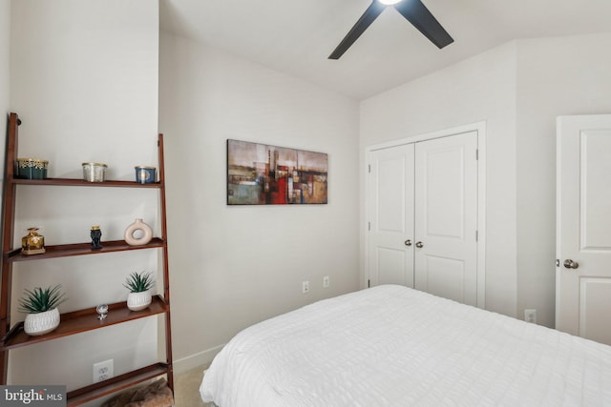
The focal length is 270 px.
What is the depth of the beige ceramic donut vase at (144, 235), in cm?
149.8
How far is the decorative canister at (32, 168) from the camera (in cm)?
124.0
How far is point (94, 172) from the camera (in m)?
1.370
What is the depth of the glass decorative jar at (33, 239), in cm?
123.5
